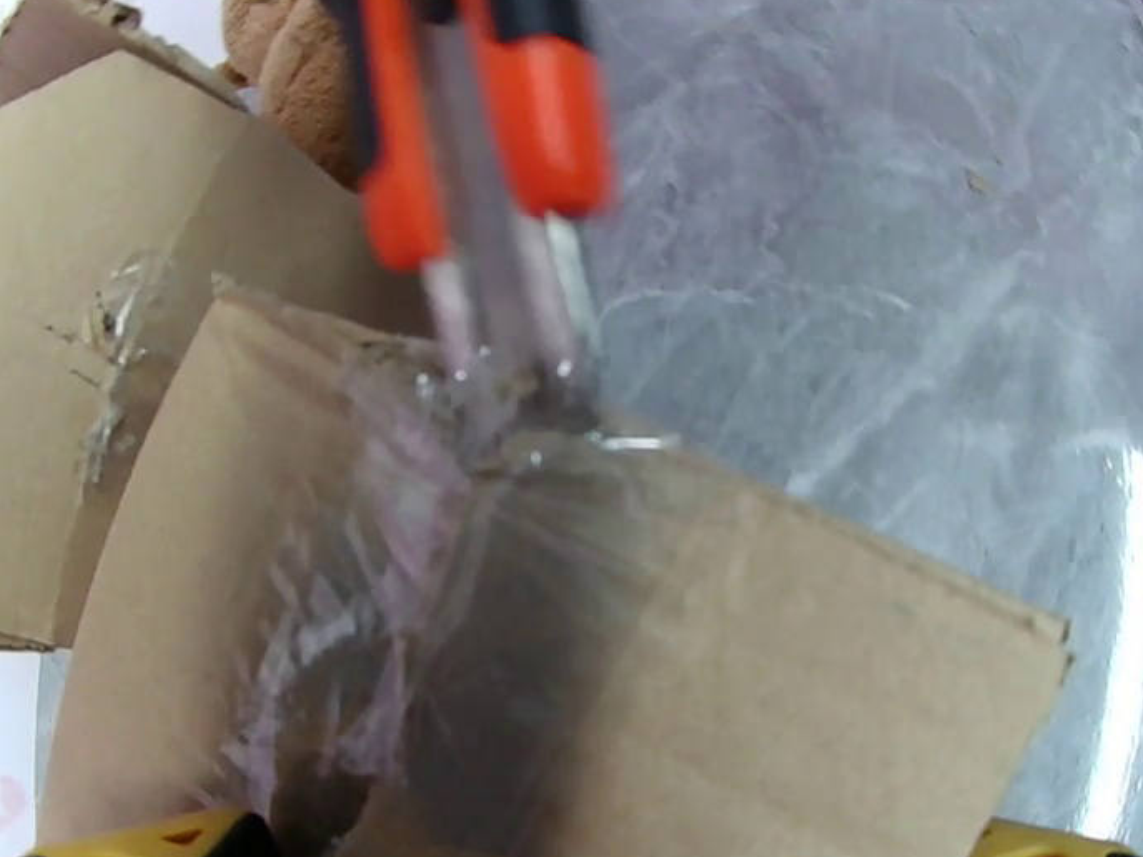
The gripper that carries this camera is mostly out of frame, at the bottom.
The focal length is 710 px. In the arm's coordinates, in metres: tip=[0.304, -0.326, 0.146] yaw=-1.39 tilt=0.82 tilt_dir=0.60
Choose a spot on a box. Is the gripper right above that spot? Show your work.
Box: at (729, 706)
Spot straight below the gripper: (599, 855)
Offset right in the image ≈ 0.022 m
Offset up in the image ≈ 0.022 m
Image right, in the arm's axes = (cos(yaw), sin(yaw)) = (cos(-1.39), sin(-1.39)) = (0.180, -0.984)
Image up, in the arm's axes = (-sin(yaw), cos(yaw)) = (0.984, 0.180)
Move = offset right × image right + offset up × image up = 0.022 × (0.180, -0.984) + 0.022 × (0.984, 0.180) = (0.026, -0.018) m
New position = tip + move = (0.304, -0.326) + (0.026, -0.018) = (0.330, -0.344) m
Distance to move = √(0.026² + (-0.018)²) = 0.032 m
Lined up (within 0.02 m)? 0.032 ≥ 0.02, so no
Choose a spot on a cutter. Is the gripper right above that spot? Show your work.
Cutter: at (489, 105)
Spot straight below the gripper: (599, 855)
Offset right in the image ≈ 0.009 m, ignoring height (the point only appears left of the landing spot because of the viewpoint)
Offset up in the image ≈ 0.081 m
Image right, in the arm's axes = (cos(yaw), sin(yaw)) = (cos(-1.39), sin(-1.39)) = (0.180, -0.984)
Image up, in the arm's axes = (-sin(yaw), cos(yaw)) = (0.984, 0.180)
Move = offset right × image right + offset up × image up = 0.009 × (0.180, -0.984) + 0.081 × (0.984, 0.180) = (0.081, 0.006) m
New position = tip + move = (0.304, -0.326) + (0.081, 0.006) = (0.385, -0.320) m
Distance to move = √(0.081² + 0.006²) = 0.081 m
Lined up (within 0.02 m)? 0.081 ≥ 0.02, so no
